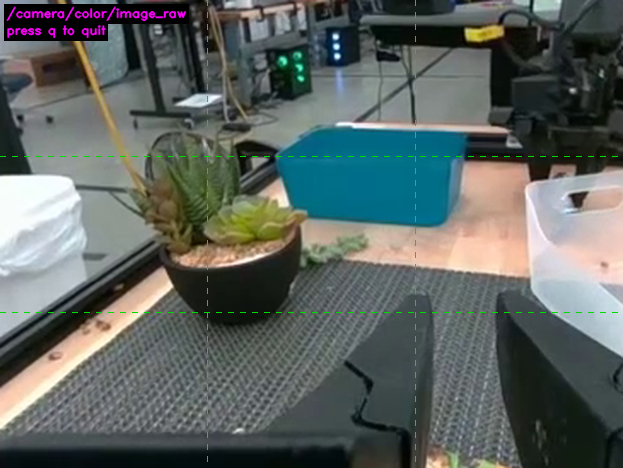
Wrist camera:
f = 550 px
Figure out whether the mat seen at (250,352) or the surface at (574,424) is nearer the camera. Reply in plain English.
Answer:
The surface at (574,424) is closer to the camera.
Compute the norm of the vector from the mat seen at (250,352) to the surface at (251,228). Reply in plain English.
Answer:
87 mm or so.
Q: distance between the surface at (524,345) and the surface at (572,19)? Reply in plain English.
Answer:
466 mm
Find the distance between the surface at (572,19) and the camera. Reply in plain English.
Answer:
Depth: 449 mm.
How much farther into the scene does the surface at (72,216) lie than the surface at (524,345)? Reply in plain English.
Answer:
Looks like 1455 mm.
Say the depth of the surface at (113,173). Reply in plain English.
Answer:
About 3477 mm.
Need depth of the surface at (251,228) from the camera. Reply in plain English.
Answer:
Close to 409 mm.
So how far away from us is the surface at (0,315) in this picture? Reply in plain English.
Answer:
Its depth is about 1494 mm.
